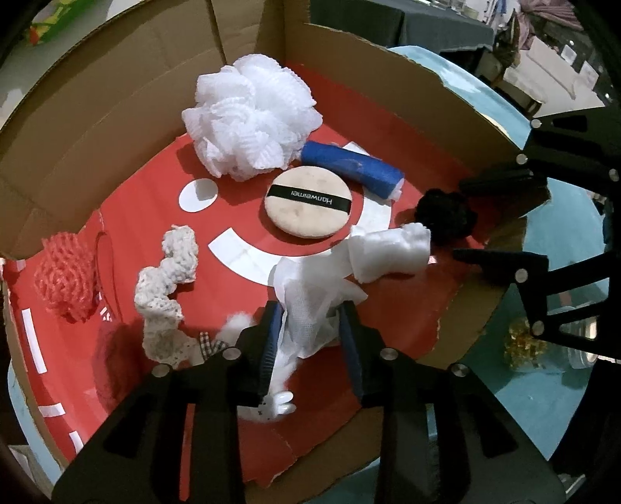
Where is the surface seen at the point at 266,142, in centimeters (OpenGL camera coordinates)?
(-2.5, 6.2, -13.1)

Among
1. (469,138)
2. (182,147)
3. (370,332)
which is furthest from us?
(182,147)

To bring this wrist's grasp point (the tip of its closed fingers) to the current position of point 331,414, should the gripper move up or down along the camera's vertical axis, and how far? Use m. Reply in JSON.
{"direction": "down", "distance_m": 0.056}

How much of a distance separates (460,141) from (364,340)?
0.15 meters

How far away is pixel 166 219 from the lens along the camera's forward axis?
154mm

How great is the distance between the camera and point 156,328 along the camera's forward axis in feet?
0.32

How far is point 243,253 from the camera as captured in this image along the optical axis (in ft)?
0.47

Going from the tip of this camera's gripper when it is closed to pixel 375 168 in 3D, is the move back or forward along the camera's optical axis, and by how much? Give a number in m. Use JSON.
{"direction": "forward", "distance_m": 0.020}

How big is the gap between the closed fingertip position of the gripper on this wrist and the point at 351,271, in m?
0.04

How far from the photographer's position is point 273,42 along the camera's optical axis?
16.6 centimetres

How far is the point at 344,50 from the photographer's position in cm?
14.3

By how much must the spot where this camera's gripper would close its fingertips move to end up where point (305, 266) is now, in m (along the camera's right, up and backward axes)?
(-0.002, 0.024, -0.011)

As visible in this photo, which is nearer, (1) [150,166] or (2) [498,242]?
(2) [498,242]

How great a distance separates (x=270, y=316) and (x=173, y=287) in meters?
0.06

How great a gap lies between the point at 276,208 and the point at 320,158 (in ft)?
0.17

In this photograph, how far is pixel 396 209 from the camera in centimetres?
15.8

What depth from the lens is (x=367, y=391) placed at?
6.5 centimetres

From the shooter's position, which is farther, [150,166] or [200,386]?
[150,166]

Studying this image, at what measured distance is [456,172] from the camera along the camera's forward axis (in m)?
0.15

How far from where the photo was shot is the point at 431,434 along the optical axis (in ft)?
0.29

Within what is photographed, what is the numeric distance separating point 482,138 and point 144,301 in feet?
0.71

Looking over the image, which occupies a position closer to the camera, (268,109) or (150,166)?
(268,109)

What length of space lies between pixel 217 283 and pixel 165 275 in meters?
0.04

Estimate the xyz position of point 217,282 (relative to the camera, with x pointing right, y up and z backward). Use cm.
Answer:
(-5.5, -2.1, -13.8)

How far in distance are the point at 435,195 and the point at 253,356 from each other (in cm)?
13.2

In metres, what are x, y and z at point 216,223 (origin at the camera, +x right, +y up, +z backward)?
(-0.062, 0.016, -0.153)

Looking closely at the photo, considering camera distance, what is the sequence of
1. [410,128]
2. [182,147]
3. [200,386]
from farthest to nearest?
[182,147]
[410,128]
[200,386]
